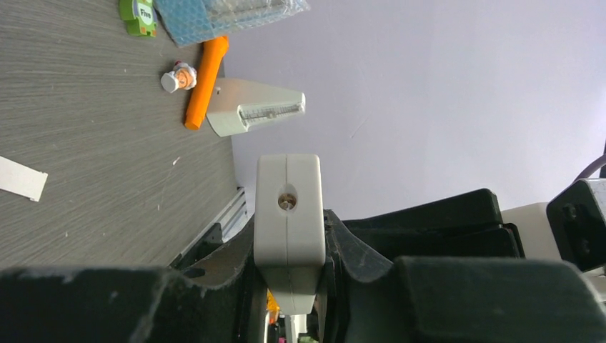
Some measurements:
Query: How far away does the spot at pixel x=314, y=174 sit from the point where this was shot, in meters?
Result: Approximately 0.092 m.
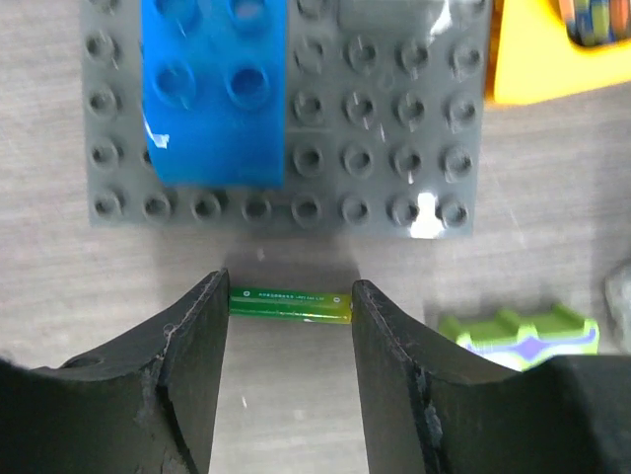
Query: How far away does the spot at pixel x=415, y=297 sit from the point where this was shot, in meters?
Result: Approximately 0.158 m.
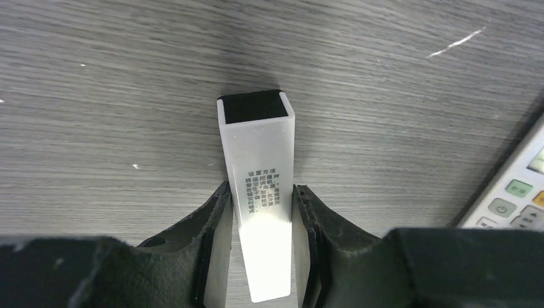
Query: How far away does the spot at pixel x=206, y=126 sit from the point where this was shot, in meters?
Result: Approximately 0.129 m.
